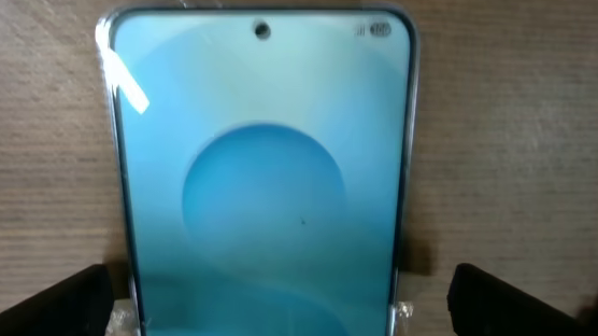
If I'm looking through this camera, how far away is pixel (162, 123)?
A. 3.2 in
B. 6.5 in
A.
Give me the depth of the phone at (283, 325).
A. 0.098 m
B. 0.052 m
A.
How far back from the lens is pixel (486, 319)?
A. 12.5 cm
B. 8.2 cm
B.
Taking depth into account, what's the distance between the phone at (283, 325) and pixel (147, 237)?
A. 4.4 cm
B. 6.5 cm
A.
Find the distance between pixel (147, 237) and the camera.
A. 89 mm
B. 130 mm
A.
